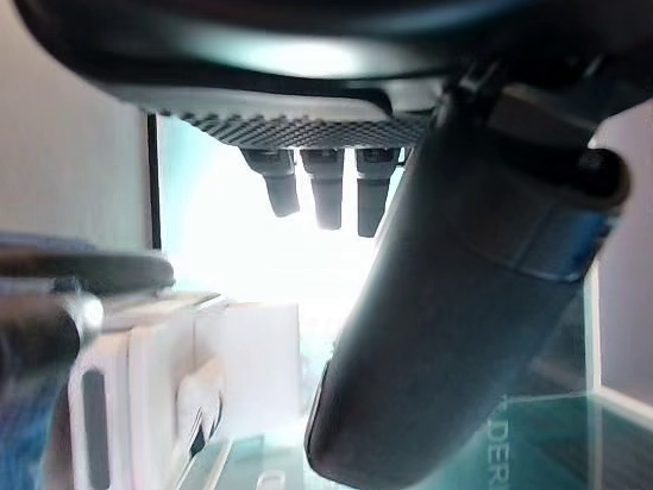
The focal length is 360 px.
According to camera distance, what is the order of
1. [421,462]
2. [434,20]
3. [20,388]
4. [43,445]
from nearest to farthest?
[434,20] → [421,462] → [20,388] → [43,445]

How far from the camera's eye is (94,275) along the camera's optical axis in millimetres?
357

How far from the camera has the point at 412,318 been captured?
0.201 ft

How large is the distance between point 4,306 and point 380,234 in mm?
111

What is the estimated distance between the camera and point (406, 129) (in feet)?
0.253

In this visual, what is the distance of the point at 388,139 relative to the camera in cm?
8.7

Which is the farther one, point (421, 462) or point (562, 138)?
point (421, 462)

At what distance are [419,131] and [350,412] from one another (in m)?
0.062

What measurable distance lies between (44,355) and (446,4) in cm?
13.3

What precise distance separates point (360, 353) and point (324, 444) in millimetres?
25

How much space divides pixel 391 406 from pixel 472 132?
0.167 ft

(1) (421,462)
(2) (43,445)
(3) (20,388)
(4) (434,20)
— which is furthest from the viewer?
(2) (43,445)

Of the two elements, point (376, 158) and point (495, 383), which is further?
point (376, 158)

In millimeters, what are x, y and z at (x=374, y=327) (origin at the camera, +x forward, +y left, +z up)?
(66, -9, -16)

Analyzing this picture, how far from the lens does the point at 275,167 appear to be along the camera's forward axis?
14.0 cm

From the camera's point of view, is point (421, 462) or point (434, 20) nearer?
point (434, 20)

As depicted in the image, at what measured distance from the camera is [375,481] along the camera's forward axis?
7.6cm

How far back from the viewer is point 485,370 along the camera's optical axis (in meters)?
0.059

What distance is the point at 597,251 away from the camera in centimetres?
5.2

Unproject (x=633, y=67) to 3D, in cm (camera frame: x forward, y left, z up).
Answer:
(4.4, -3.9, 2.3)

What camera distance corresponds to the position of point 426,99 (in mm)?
62

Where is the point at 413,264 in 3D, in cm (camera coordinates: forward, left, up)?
(6.0, -1.5, -0.3)

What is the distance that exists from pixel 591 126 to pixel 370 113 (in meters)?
0.036
